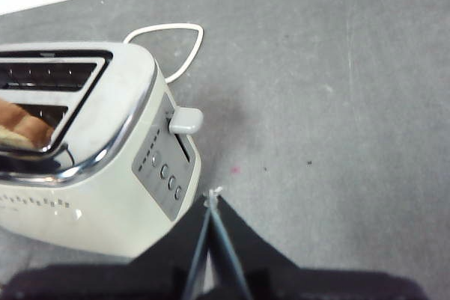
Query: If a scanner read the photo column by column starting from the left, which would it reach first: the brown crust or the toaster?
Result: The brown crust.
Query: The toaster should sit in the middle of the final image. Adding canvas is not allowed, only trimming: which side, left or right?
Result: Right.
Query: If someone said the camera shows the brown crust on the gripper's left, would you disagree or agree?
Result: Agree.
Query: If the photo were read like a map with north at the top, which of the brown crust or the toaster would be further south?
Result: The toaster.
